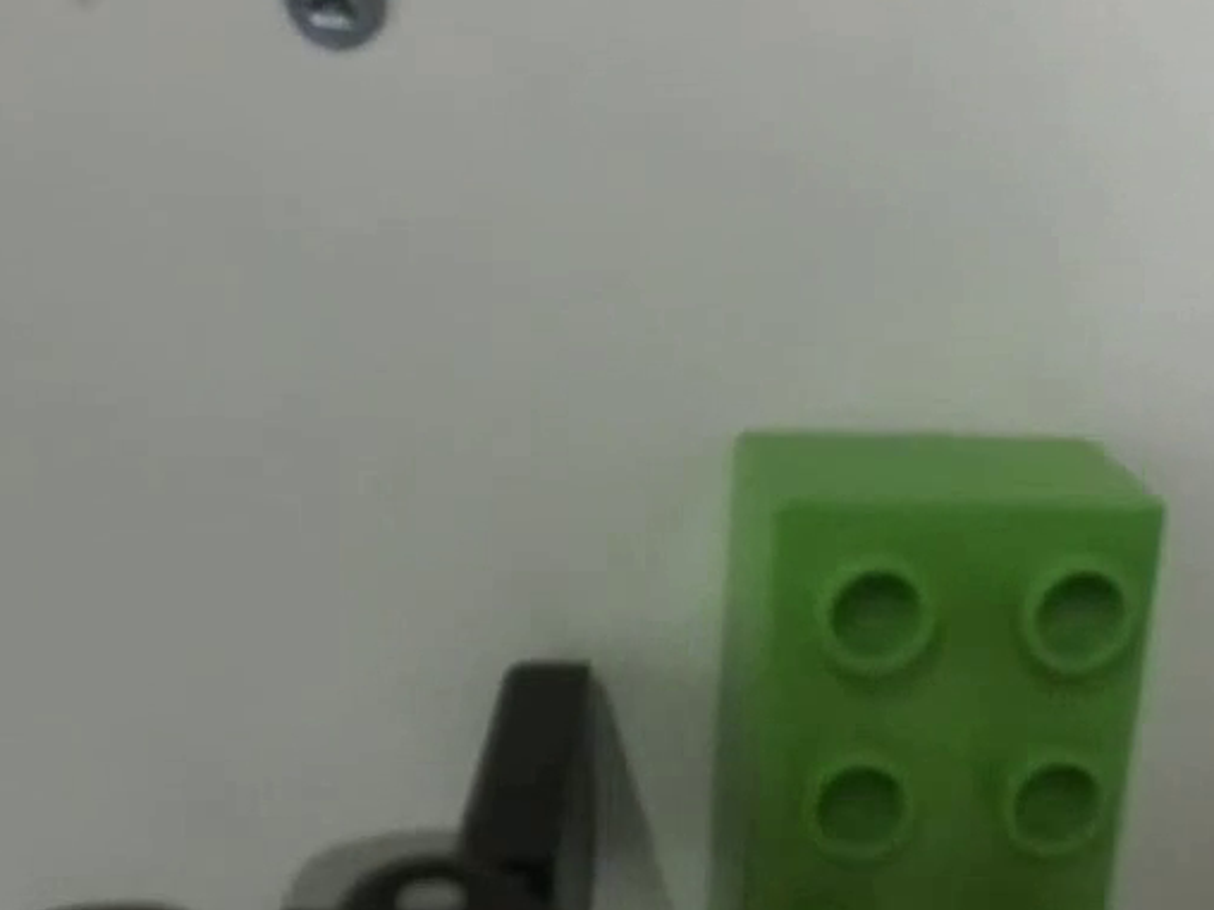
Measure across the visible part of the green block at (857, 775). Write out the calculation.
Real size ≈ 3.6 cm
Opposite edges: (712, 767), (1125, 791)
Apparent size = sqrt((1125 - 712)^2 + (791 - 767)^2) = 414 px
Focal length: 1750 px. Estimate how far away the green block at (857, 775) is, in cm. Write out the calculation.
Distance from the camera = focal length * real size / apparent size = 1750 * 3.6 / 414 = 15.2 cm
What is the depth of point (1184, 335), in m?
0.154
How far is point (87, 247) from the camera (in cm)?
13.8
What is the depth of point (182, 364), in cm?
14.3
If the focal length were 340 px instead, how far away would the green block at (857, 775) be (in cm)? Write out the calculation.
Distance from the camera = focal length * real size / apparent size = 340 * 3.6 / 414 = 3.0 cm
